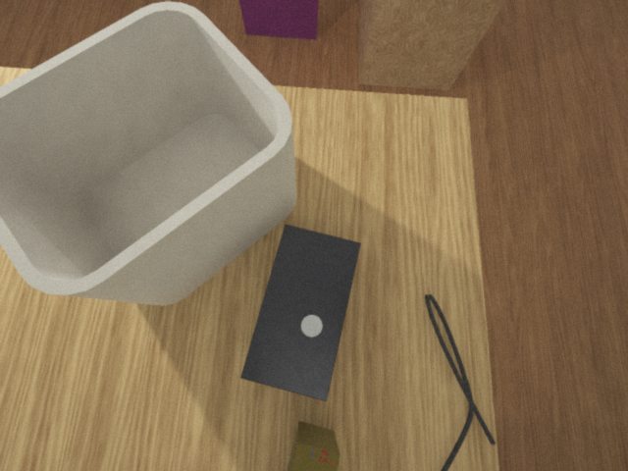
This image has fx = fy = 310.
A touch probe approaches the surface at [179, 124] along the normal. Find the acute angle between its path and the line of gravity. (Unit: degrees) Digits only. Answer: 89
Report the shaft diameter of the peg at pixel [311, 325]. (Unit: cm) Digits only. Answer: 1.6
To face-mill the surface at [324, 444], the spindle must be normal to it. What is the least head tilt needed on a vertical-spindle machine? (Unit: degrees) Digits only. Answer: 90
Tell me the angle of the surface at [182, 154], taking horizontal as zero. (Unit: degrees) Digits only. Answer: 0
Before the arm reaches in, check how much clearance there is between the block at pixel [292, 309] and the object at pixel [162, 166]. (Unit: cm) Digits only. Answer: 1.6
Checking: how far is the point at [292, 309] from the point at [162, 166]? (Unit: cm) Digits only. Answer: 20.8
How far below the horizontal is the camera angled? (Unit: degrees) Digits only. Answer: 75
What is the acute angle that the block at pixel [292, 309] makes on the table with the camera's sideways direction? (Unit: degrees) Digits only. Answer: 76
